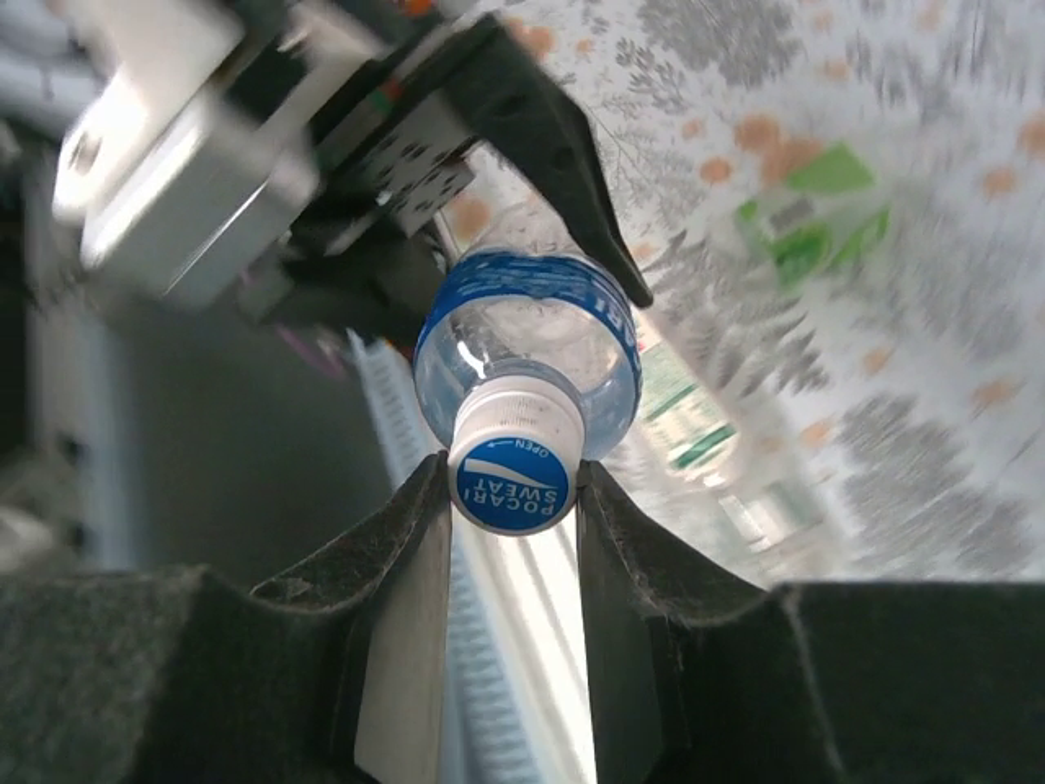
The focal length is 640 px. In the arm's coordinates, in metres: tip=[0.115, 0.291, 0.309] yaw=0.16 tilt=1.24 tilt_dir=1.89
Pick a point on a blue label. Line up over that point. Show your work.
Blue label: at (513, 482)
Where the gripper would land: (518, 472)
Gap right in the picture ≈ 0.010 m
Gap up in the picture ≈ -0.008 m
Picture right, in the arm's axes = (cos(yaw), sin(yaw)) = (cos(0.16), sin(0.16)) = (0.987, 0.159)
Picture up, in the arm's axes = (-sin(yaw), cos(yaw)) = (-0.159, 0.987)
Move = gap right * picture right + gap up * picture up = 0.010 * (0.987, 0.159) + (-0.008) * (-0.159, 0.987) = (0.011, -0.006) m
Goal = tip + move = (0.115, 0.291) + (0.011, -0.006) = (0.126, 0.285) m
Length of the move = sqrt(0.011^2 + (-0.006)^2) = 0.013 m
Lined up to begin with (within 0.02 m)? 0.013 < 0.02, so yes
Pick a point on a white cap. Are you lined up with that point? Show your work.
White cap: at (516, 448)
Where the gripper would land: (518, 472)
Gap right in the picture ≈ 0.008 m
Gap up in the picture ≈ 0.001 m
Picture right, in the arm's axes = (cos(yaw), sin(yaw)) = (cos(0.16), sin(0.16)) = (0.987, 0.159)
Picture up, in the arm's axes = (-sin(yaw), cos(yaw)) = (-0.159, 0.987)
Move = gap right * picture right + gap up * picture up = 0.008 * (0.987, 0.159) + 0.001 * (-0.159, 0.987) = (0.008, 0.002) m
Goal = tip + move = (0.115, 0.291) + (0.008, 0.002) = (0.123, 0.293) m
Length of the move = sqrt(0.008^2 + 0.002^2) = 0.008 m
Lined up (within 0.02 m)? 0.008 < 0.02, so yes
